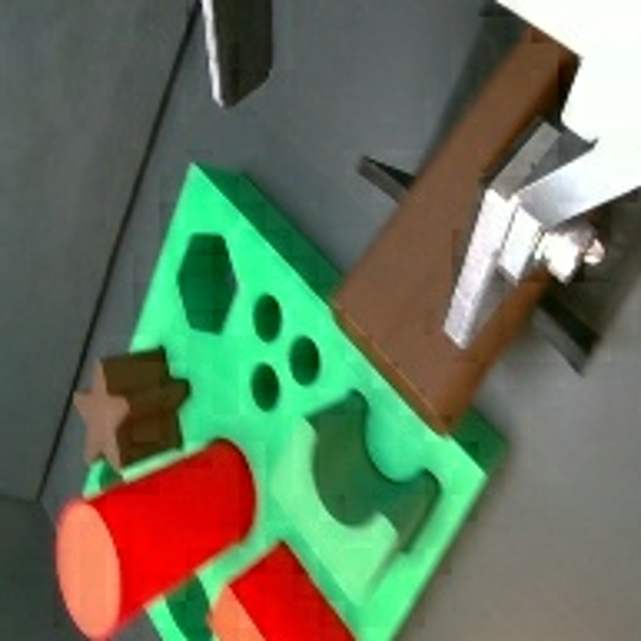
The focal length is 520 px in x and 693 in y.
How far away from the viewer does the point at (x=171, y=310) sit?
14.1 inches
Pick the nearer of the point at (x=323, y=270) and the point at (x=21, y=569).
The point at (x=323, y=270)
Based on this photo, what's the distance between the point at (x=523, y=360) and the point at (x=171, y=310)?
8.9 inches
I'd like to know the distance between the point at (x=21, y=569) and the point at (x=420, y=68).
19.2 inches
Do you think the point at (x=313, y=519) or the point at (x=420, y=68) is closer to the camera?
The point at (x=313, y=519)
